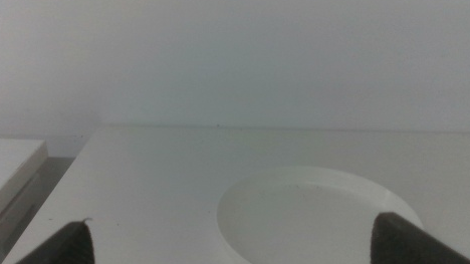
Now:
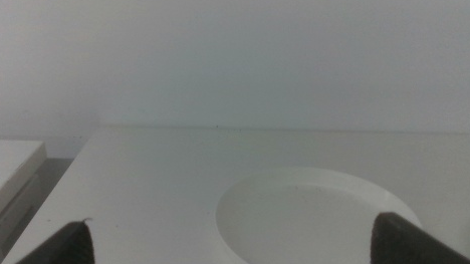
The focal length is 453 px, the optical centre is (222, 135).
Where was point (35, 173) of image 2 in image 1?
[36, 172]
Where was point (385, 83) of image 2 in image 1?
[385, 83]
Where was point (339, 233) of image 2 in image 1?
[340, 232]
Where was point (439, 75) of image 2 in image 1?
[440, 75]
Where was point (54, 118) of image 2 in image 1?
[55, 118]
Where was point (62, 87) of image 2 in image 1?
[63, 86]
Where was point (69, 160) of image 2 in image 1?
[71, 159]
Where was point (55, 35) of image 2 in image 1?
[56, 34]
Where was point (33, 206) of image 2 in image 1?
[34, 205]
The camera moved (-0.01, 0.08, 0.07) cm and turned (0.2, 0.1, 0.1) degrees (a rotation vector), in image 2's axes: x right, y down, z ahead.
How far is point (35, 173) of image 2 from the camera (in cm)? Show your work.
Same point in image 1: (36, 172)
Lens distortion: small
Corrected for the turn = (36, 172) rotated by (-0.2, -0.1, -0.1) degrees = (35, 174)
Parallax in y = 174 − 173 = 1 px, too small to triangulate
Estimated depth ≈ 59.0 cm
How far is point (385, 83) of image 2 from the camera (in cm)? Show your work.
Same point in image 1: (385, 83)
Lens distortion: small
Corrected for the turn = (385, 83) rotated by (-0.2, -0.1, -0.1) degrees = (384, 84)
Parallax in x = 384 − 385 = -1 px, too small to triangulate
Estimated depth ≈ 60.6 cm
